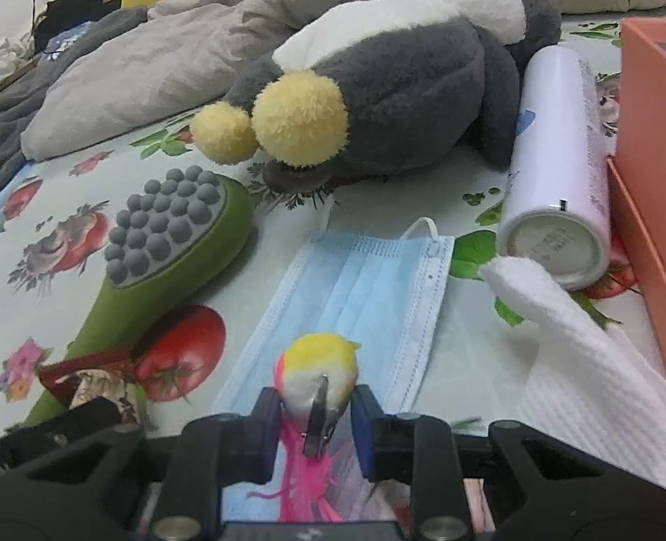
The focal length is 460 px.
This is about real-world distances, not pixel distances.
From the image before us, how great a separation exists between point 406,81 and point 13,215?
0.46 meters

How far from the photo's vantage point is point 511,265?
7.17 inches

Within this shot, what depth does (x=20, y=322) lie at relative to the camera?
0.32 meters

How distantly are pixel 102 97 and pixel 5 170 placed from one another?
0.21 metres

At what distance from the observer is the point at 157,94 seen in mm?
470

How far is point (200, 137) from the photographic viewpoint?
11.58 inches

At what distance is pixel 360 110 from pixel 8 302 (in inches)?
13.69

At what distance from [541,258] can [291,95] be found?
146mm

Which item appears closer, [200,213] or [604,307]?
[604,307]

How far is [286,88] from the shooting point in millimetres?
212

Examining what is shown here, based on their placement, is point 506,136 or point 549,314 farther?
point 506,136

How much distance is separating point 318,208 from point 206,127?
0.09 meters

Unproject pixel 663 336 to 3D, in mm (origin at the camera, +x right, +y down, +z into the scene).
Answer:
(157, 29, 173)

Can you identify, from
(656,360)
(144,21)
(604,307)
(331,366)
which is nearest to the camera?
(331,366)

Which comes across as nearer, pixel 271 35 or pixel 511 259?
pixel 511 259

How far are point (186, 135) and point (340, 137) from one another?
266 millimetres

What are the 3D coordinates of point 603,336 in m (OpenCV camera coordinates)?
(0.098, 0.023, 0.142)

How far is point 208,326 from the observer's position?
26.4 centimetres

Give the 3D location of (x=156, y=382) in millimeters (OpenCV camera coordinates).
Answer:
(-103, 65, 246)

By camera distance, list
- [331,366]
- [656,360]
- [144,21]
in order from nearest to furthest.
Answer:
[331,366] → [656,360] → [144,21]

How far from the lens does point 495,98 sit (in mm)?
267

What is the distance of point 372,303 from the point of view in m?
0.24

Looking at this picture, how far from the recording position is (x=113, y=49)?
58.4cm
